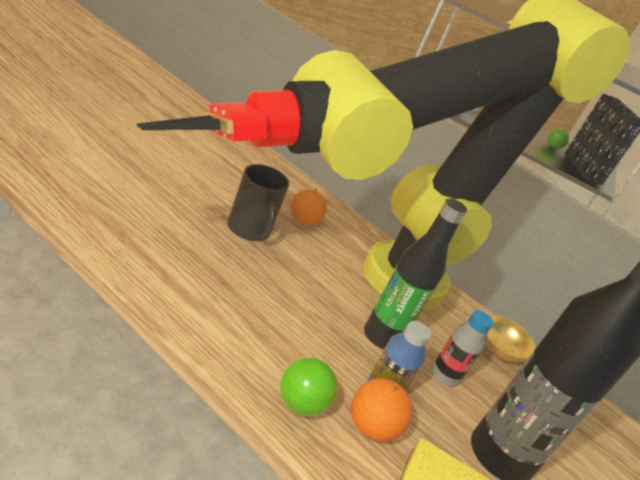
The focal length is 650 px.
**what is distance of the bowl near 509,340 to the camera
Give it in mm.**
1021 mm.

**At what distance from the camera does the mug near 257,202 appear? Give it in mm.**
962 mm.

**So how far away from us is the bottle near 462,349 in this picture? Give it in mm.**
858 mm.

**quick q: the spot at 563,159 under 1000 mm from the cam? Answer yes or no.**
No.

